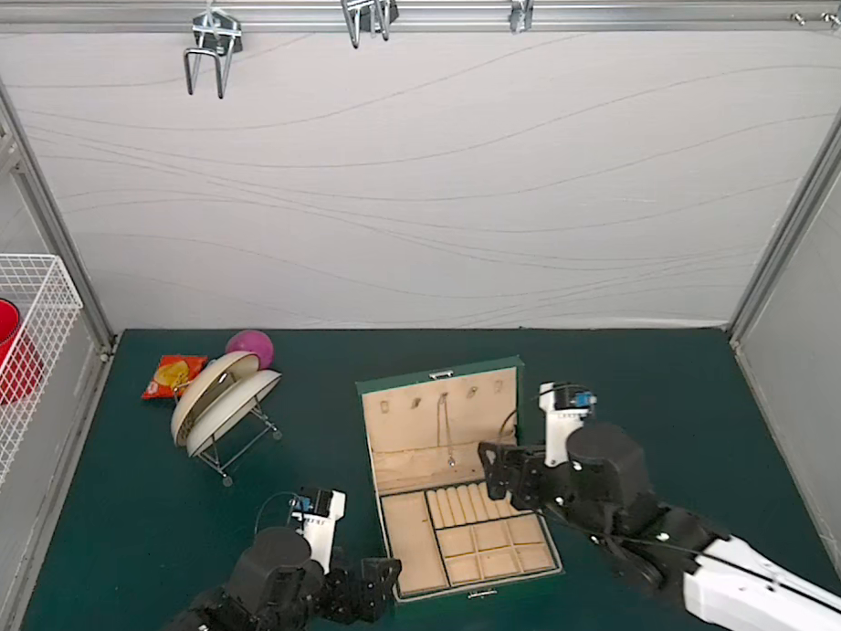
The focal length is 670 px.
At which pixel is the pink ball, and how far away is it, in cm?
(255, 341), 114.5 cm
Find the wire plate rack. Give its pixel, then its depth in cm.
(257, 423), 107.8 cm
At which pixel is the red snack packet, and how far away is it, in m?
(173, 373), 1.148 m
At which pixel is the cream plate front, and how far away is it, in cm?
(254, 392), 91.6 cm
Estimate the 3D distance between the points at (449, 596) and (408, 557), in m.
0.077
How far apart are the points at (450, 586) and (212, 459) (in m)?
0.408
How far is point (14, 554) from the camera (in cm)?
98.2
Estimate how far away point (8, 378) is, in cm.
66.8
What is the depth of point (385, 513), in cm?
94.0
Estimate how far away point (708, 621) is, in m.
0.571
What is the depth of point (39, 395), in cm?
72.9
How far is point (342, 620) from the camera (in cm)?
71.6
